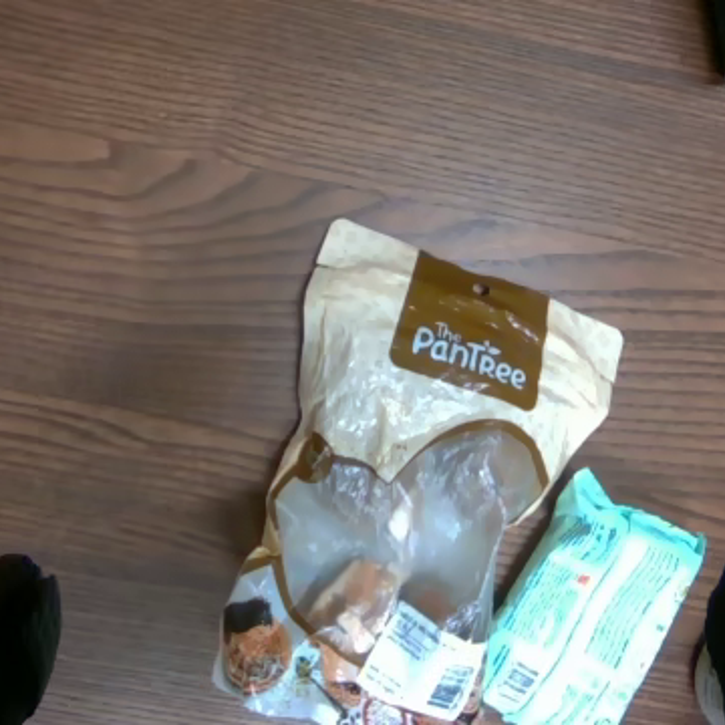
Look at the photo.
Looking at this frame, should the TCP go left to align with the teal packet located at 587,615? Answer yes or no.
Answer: No.
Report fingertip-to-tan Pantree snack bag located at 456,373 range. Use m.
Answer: 0.196 metres in a straight line.
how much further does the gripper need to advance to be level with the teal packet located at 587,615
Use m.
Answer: 0.150 metres more.
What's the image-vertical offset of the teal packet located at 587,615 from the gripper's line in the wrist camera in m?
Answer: 0.166 metres down in the tool frame.
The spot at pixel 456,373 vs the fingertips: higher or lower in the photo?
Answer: In the photo, the spot at pixel 456,373 appears higher than the fingertips.
